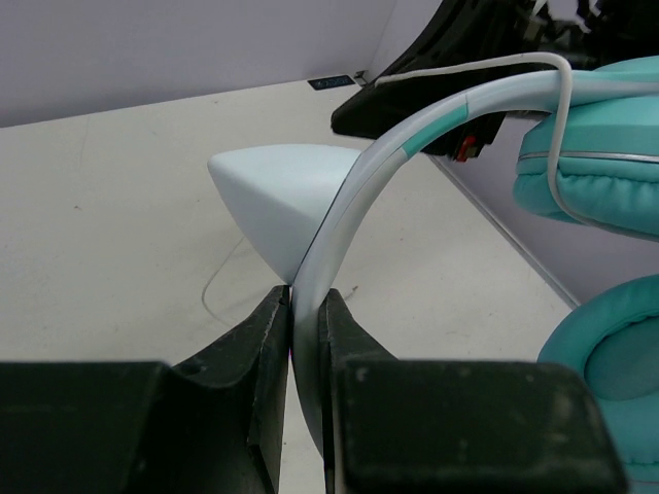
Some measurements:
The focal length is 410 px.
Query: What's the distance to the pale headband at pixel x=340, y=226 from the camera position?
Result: 0.124 m
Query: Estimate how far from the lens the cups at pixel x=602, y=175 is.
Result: 0.121 m
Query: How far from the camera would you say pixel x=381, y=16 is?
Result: 0.810 m
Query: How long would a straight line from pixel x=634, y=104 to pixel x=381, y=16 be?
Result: 0.815 m
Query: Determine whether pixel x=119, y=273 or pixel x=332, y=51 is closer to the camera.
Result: pixel x=119, y=273
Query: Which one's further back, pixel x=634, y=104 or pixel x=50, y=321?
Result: pixel x=50, y=321
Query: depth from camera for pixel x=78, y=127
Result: 0.589 m
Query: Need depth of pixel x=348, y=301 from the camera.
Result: 0.552 m
